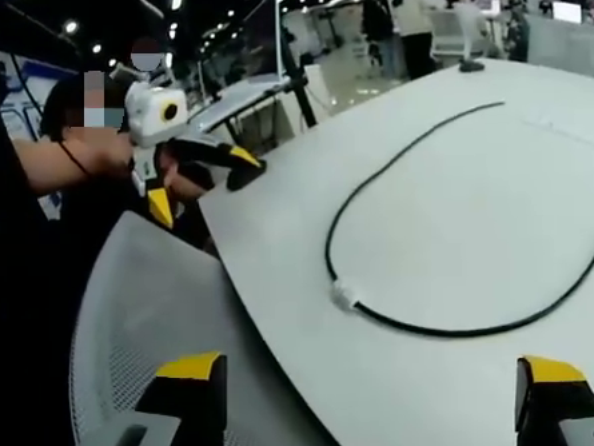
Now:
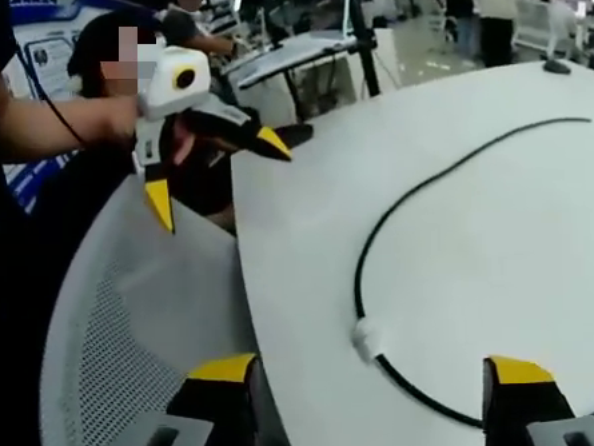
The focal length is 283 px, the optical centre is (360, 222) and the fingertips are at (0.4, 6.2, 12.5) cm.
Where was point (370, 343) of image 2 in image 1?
[347, 295]
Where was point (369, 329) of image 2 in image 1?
[344, 286]
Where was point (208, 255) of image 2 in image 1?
[200, 273]
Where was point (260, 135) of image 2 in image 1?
[233, 152]
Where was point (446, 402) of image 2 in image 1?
[423, 325]
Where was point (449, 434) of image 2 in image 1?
[432, 349]
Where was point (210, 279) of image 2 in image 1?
[204, 296]
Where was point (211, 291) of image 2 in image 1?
[206, 304]
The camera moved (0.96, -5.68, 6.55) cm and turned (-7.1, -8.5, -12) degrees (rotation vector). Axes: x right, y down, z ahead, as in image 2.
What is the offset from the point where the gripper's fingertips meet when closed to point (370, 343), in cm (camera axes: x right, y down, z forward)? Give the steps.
Match in image 1: (347, 295)
Lens distortion: small
Without the rotation = (347, 295) rotated by (7.1, 8.5, 12) degrees = (378, 259)
Parallax in y = 259 - 343 = -84 px
Pixels from centre = 259 - 222 = 37 px
Depth = (focal length · move down - pixels from centre · move ahead) / parallax = (283 · (-5.68) - 37 · 6.55) / (-84) = (-1607.44 - 242.35) / (-84) = -1849.79 / (-84) = 22.0 cm
Right of the camera ≈ 0.8 cm
Down from the camera ≈ 10.1 cm
Offset = (right, down, depth) - fingertips = (0.8, 10.1, 22.0) - (0.4, 6.2, 12.5) = (0.4, 3.9, 9.5) cm
If I closed now, would that point be between the fingertips? no
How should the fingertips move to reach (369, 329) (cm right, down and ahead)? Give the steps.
Match in image 1: (344, 286)
Lens distortion: small
Without the rotation = (344, 286) rotated by (7.1, 8.5, 12) degrees = (377, 250)
Parallax in y = 250 - 329 = -79 px
Pixels from centre = 250 - 222 = 28 px
Depth = (focal length · move down - pixels from centre · move ahead) / parallax = (283 · (-5.68) - 28 · 6.55) / (-79) = (-1607.44 - 183.4) / (-79) = -1790.84 / (-79) = 22.7 cm
Right of the camera ≈ 0.7 cm
Down from the camera ≈ 9.0 cm
Offset = (right, down, depth) - fingertips = (0.7, 9.0, 22.7) - (0.4, 6.2, 12.5) = (0.3, 2.8, 10.2) cm
If I closed now, would that point be between the fingertips? no
